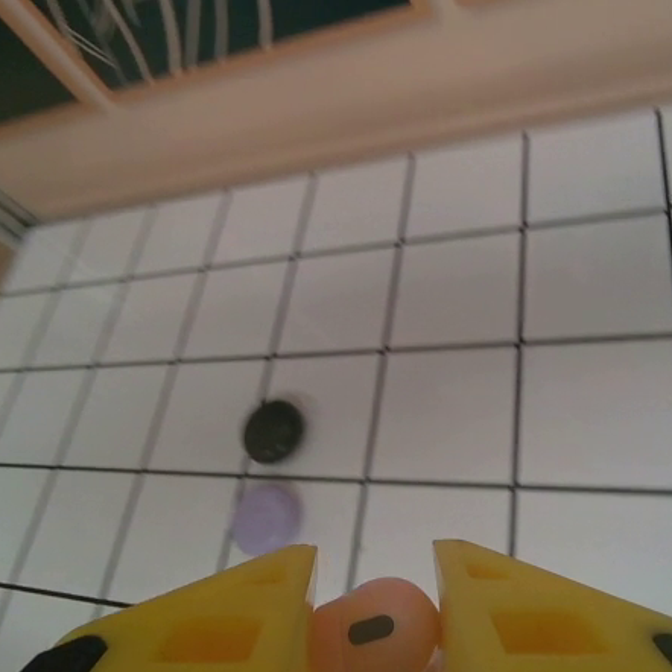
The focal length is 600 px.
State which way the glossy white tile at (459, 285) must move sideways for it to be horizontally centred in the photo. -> left
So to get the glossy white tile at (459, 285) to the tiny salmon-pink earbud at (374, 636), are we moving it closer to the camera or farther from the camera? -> closer
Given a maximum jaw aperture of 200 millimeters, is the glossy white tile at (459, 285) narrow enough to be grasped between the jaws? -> yep
